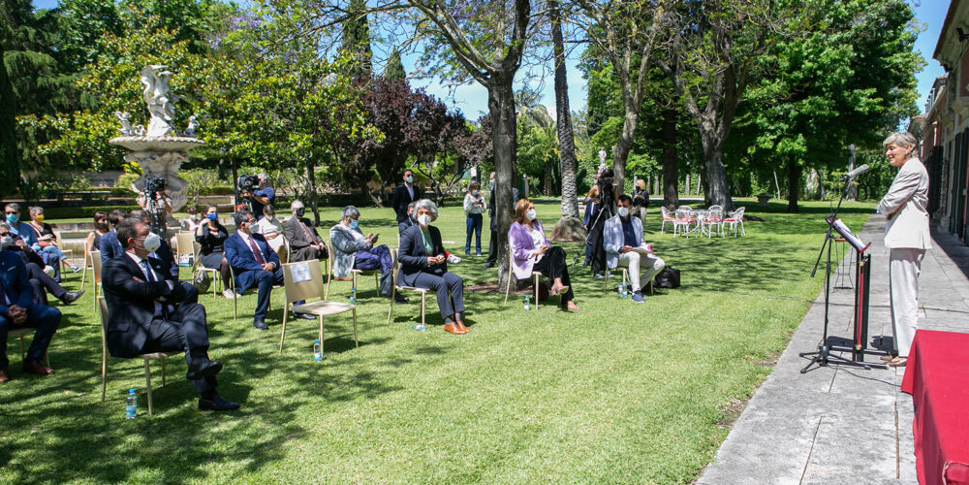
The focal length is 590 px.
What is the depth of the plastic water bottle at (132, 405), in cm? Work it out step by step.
Edge pixels: (132, 388), (131, 419)
Real size ≈ 23.1 cm
Size in pixels = sqrt((132 - 131)^2 + (419 - 388)^2) = 31 px
Distance = focal length * real size / size in pixels = 590 * 23.1 / 31 = 439.6 cm
